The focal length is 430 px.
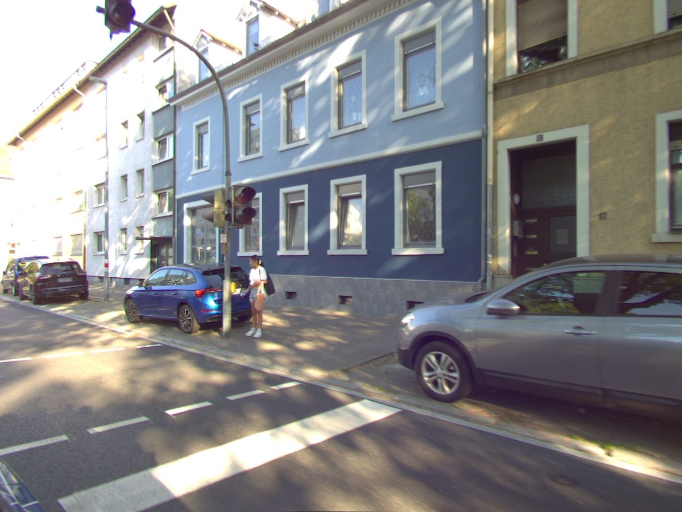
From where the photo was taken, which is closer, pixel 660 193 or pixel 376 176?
pixel 660 193

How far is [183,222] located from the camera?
17777 millimetres

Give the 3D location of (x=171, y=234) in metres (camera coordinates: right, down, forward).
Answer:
(-7.53, -0.94, 18.67)

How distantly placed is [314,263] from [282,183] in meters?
2.92

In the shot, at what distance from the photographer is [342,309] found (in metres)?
11.7

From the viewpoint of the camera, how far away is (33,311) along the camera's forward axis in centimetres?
1440

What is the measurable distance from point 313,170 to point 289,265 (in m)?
2.98

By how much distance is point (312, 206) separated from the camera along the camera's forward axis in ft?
41.8

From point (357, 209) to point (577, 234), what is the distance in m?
5.87

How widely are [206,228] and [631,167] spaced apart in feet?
46.5

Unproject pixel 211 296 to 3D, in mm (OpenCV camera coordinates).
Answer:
(-2764, 832, 8995)

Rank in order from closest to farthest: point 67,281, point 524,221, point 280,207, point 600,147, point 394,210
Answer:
point 600,147, point 524,221, point 394,210, point 280,207, point 67,281

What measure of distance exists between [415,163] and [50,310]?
519 inches

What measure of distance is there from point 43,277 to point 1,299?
255 inches

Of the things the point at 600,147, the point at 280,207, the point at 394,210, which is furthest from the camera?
the point at 280,207

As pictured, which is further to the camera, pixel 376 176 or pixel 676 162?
pixel 376 176

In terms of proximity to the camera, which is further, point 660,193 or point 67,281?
point 67,281

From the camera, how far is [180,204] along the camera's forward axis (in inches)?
709

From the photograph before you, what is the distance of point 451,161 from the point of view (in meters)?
9.78

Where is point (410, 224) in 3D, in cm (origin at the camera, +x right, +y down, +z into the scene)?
(175, -79, 1081)

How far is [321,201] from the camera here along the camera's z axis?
491 inches

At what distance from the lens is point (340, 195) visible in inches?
480

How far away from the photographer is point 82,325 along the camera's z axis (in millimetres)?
11105
